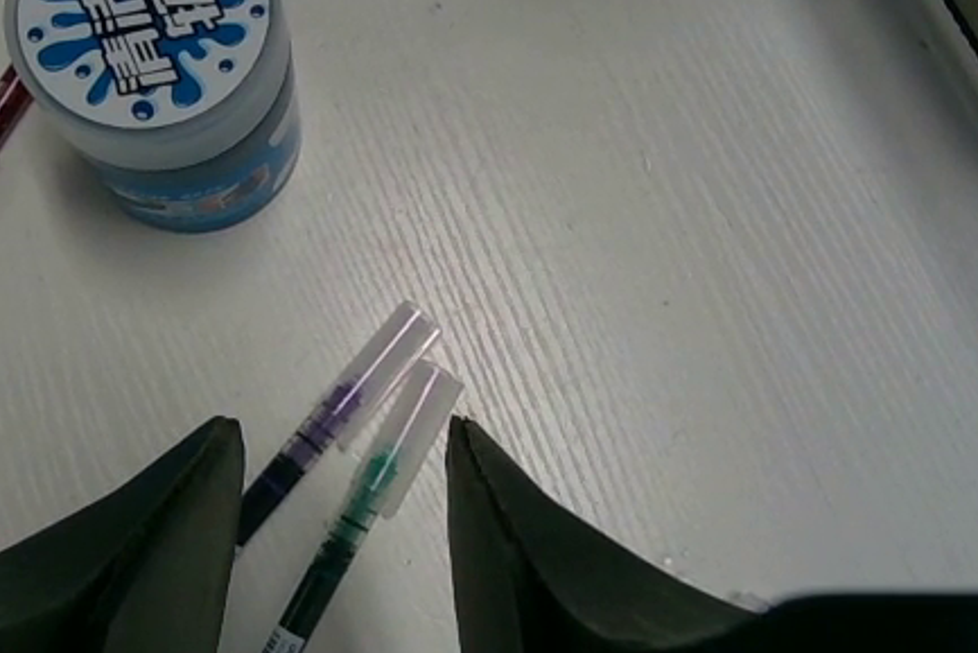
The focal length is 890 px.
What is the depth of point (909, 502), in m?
0.258
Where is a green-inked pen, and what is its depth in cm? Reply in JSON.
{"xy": [428, 396], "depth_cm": 25.7}
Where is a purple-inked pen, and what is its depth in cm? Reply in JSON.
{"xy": [412, 331], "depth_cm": 25.9}
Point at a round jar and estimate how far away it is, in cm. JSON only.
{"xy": [145, 30], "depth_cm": 20.2}
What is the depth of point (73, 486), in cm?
25.0
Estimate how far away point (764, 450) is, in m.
0.259
